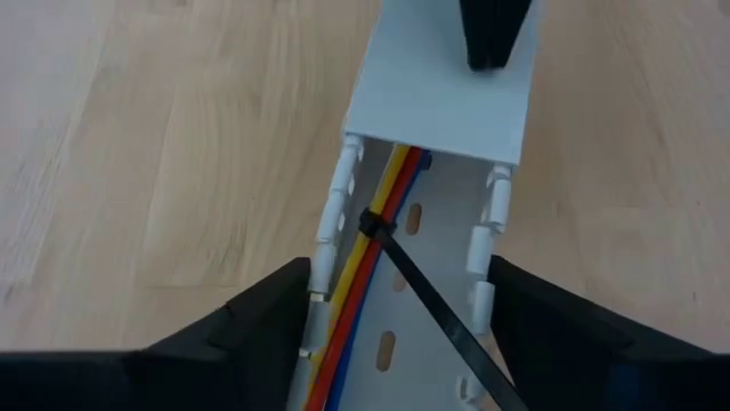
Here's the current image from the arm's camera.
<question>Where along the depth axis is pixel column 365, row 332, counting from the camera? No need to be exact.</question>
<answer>13 centimetres.</answer>
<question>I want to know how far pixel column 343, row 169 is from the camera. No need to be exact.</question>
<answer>11 centimetres.</answer>
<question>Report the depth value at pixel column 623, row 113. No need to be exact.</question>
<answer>15 centimetres.</answer>
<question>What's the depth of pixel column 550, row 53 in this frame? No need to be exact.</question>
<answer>17 centimetres.</answer>
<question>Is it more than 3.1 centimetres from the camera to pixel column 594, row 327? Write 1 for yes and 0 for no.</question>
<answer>1</answer>
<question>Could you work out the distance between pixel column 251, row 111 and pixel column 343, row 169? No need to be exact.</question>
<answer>8 centimetres.</answer>
